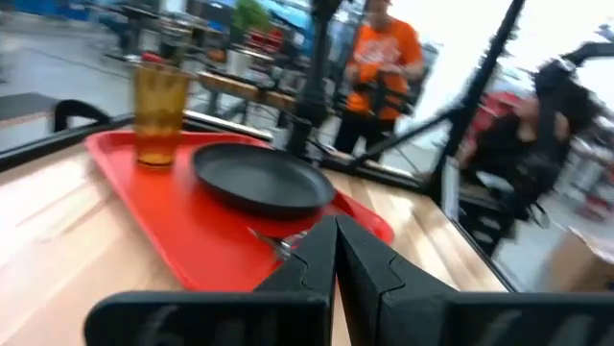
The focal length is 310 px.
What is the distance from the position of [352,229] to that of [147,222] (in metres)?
0.33

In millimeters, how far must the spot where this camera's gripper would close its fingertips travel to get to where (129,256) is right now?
306

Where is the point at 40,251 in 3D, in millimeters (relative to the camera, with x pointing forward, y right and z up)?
(302, -264, -74)

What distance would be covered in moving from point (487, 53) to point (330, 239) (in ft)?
2.52

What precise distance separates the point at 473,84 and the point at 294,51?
143.4cm

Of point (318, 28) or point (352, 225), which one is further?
point (318, 28)

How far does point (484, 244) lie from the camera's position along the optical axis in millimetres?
848

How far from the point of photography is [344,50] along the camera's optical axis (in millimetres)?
1892

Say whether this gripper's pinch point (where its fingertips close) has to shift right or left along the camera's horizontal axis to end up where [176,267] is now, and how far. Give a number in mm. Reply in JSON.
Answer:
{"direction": "left", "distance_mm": 140}

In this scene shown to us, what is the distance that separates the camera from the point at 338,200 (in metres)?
0.57

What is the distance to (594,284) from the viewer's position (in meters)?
2.40

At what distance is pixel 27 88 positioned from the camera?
3.25 metres

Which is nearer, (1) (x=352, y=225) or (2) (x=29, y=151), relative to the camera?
(1) (x=352, y=225)

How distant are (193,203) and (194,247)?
105 millimetres

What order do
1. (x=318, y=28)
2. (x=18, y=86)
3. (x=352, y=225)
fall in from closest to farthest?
(x=352, y=225) < (x=318, y=28) < (x=18, y=86)

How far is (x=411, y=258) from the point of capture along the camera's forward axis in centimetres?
49.0

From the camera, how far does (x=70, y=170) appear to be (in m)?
0.45

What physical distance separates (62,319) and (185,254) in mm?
122

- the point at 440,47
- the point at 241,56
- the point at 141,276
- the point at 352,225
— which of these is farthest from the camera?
the point at 440,47

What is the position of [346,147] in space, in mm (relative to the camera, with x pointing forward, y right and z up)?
(2016, 244, 182)

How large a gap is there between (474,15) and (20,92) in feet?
18.27

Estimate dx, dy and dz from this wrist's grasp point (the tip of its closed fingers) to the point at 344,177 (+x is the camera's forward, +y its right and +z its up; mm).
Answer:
(652, 78, 15)

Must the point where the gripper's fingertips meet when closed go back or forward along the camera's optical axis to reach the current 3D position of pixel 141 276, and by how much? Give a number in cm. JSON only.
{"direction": "forward", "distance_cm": 20.0}

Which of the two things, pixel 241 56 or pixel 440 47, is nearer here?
pixel 241 56

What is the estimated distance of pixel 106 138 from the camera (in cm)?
54.4

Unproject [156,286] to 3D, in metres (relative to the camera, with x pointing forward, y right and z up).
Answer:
(0.301, -0.149, -0.108)

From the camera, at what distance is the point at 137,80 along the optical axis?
0.45 meters
